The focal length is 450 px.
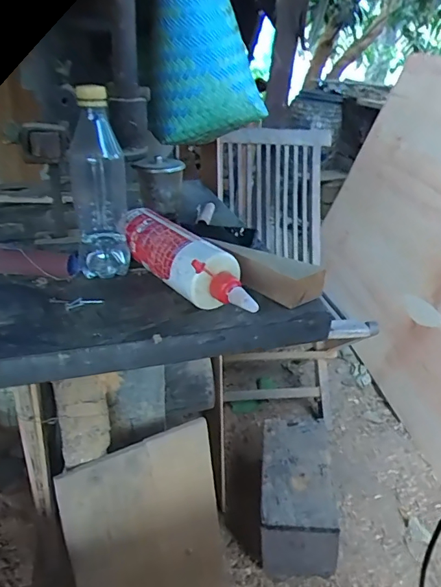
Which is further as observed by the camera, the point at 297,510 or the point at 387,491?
the point at 387,491

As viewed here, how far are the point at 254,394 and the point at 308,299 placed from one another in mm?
1126

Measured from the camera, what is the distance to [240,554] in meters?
1.146

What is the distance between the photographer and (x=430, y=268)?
5.951ft

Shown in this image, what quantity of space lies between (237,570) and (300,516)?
223 mm

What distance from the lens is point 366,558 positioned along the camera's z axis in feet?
3.765

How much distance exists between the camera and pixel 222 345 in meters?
0.476

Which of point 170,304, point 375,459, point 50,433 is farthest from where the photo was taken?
point 375,459

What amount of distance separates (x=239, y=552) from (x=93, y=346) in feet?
3.117

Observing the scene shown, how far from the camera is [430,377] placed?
1561 millimetres

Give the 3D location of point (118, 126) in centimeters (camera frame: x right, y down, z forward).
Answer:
(-13.5, -22.0, 59.9)

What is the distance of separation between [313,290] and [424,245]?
5.367 ft

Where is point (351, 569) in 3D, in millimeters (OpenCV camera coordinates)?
(325, 685, 1124)

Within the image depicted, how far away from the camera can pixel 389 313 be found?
201.8 cm

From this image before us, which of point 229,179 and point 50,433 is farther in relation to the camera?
point 229,179

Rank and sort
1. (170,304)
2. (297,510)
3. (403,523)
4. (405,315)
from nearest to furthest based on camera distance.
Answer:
1. (170,304)
2. (297,510)
3. (403,523)
4. (405,315)

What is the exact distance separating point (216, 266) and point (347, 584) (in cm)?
100.3

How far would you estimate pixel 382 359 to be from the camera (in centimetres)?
195.7

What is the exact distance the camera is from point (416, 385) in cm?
161.1

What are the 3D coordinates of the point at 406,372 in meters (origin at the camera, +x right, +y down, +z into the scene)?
(0.688, 0.293, 1.674)

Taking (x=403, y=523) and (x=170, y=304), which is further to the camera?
(x=403, y=523)

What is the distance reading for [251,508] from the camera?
138.4 centimetres

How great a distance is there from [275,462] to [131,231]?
34.16 inches
